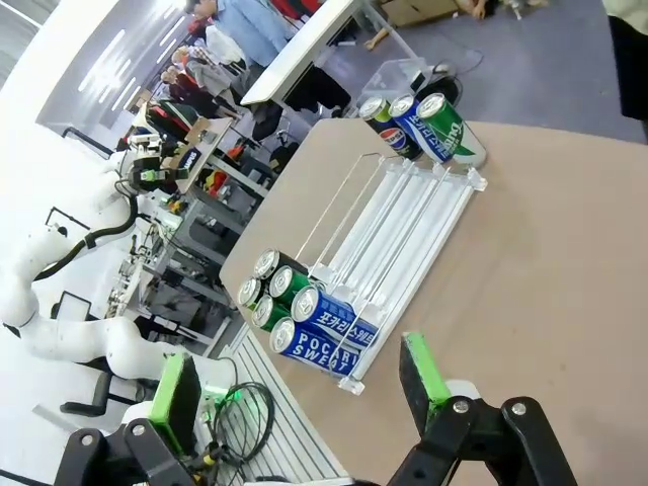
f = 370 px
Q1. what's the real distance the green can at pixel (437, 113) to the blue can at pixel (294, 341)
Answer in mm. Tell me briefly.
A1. Straight line: 379 mm.

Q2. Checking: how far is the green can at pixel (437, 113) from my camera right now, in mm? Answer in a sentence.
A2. That's 493 mm.

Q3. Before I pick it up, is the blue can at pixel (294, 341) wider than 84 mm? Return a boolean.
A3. false

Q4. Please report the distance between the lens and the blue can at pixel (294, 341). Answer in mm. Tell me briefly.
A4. Estimated at 466 mm.

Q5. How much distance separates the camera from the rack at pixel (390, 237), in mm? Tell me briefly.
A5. Looks like 624 mm.

